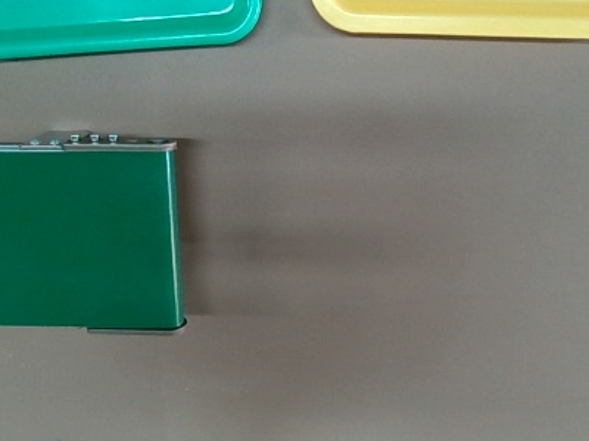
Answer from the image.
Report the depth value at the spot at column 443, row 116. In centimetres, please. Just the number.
48.1
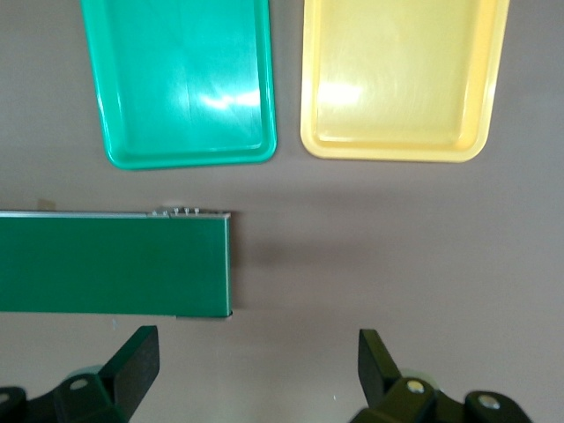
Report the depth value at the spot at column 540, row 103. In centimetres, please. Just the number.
49.1
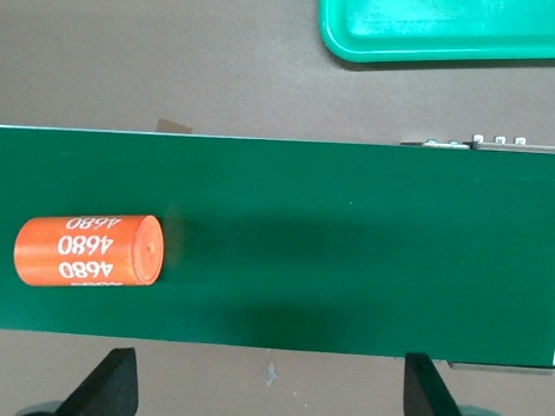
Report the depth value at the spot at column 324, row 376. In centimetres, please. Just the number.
40.5
